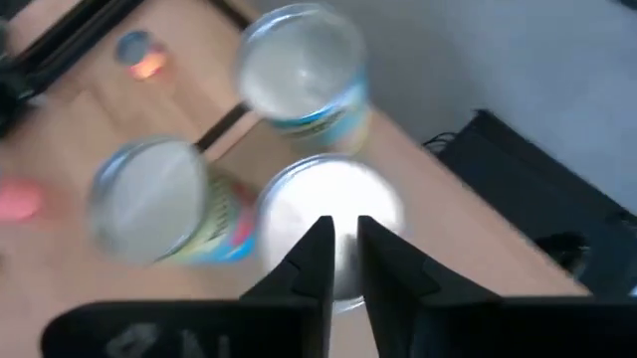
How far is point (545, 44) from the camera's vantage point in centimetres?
124.2

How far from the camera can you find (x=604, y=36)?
120.2 cm

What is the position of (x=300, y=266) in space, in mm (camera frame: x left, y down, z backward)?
(4, 19, -69)

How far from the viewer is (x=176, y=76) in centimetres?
49.9

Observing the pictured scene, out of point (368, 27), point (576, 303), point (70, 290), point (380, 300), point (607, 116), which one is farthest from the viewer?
point (368, 27)

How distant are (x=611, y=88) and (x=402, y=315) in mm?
1541

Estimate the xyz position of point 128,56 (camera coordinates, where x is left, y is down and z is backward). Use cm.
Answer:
(28.8, -18.5, -49.0)

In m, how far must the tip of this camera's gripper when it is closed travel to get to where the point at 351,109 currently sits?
0.082

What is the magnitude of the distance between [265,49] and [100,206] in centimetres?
12.3

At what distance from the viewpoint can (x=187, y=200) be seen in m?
0.162

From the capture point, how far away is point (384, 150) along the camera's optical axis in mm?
243

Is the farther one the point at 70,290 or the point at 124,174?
the point at 70,290

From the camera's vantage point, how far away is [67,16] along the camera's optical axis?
565 millimetres

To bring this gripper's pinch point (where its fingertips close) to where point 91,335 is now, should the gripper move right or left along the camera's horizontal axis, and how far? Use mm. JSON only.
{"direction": "left", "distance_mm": 35}

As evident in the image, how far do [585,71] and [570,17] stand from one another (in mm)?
239

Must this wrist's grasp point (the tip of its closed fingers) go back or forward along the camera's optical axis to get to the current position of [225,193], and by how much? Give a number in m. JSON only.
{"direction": "forward", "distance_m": 0.078}

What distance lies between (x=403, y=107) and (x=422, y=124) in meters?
0.104

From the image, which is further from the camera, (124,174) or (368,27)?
(368,27)

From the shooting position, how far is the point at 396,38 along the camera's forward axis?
138.3 centimetres

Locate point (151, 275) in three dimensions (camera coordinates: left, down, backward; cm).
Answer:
(21.8, 13.1, -42.3)

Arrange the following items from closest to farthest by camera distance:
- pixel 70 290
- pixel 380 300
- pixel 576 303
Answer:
1. pixel 576 303
2. pixel 380 300
3. pixel 70 290

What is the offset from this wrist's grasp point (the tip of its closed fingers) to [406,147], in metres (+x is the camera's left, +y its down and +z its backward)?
(-0.056, -0.040, -0.131)

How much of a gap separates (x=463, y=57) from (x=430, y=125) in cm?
32.5

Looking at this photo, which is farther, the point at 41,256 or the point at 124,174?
the point at 41,256

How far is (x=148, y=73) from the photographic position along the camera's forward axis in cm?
49.4

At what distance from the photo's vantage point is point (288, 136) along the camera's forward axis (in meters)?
0.188

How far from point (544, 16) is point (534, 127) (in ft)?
1.581
